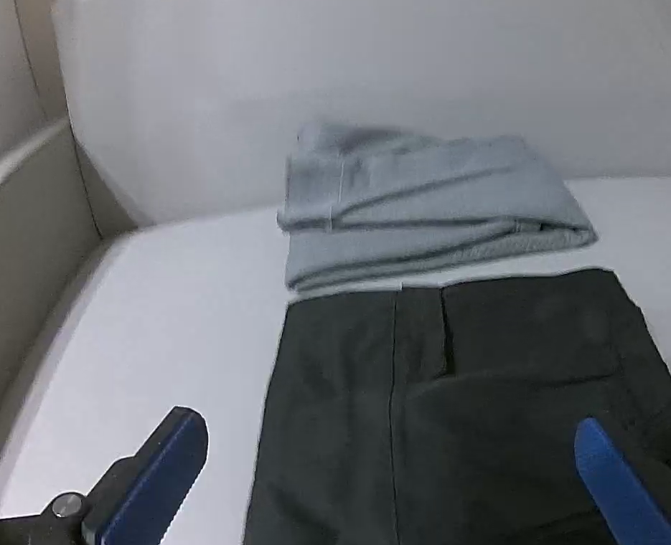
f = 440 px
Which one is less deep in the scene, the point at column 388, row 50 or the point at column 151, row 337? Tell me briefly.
Pretty sure it's the point at column 151, row 337.
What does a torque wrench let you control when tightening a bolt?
How much turning force is applied
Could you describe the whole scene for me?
A folded grey-blue garment and a dark garment lie on a pale, smooth surface with a light upright panel behind them. Two gripper fingers with blue pads reach in from the bottom of the view, one on the left and one on the right.
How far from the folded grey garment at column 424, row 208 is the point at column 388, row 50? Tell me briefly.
22.4 cm
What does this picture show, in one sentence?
It shows a gripper with blue-padded fingers over a dark piece of clothing, with a lighter folded one behind it on a white surface.
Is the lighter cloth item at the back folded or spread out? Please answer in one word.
Folded
